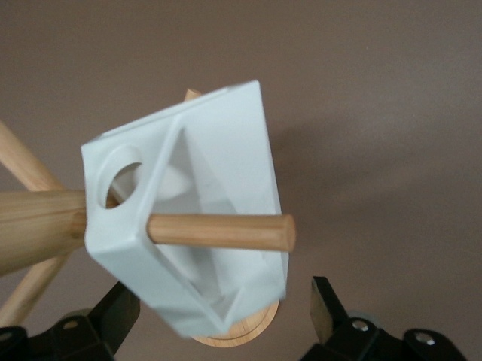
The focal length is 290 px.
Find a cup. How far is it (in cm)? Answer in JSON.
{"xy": [218, 165], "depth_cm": 11.0}
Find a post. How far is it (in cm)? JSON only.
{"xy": [38, 226], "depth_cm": 8.7}
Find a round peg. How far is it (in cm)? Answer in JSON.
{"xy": [233, 230], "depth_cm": 7.4}
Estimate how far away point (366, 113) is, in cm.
35.6
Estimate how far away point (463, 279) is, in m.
0.351
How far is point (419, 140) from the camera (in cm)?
35.3
